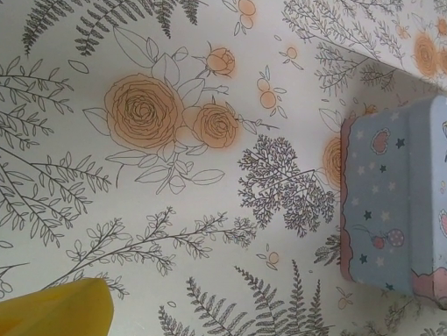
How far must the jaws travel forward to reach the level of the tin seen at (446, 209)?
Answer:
102 millimetres
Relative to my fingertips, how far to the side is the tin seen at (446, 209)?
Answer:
right by 101 millimetres
